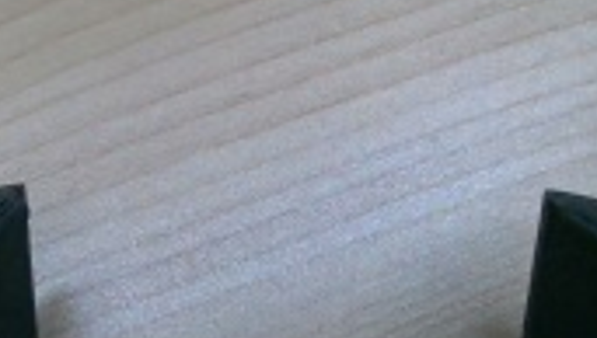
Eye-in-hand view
Q: Where along the depth axis is the point at x=462, y=148, counting from the camera? Roughly is fine.
A: About 13 cm.
Q: What's the z-distance of the point at x=326, y=228 from the camera? Roughly is fine.
A: Its depth is about 12 cm.
Q: Measure how far the point at x=424, y=148 and the point at x=165, y=242 are from each other. Roughly is fine.
A: Straight line: 4 cm.
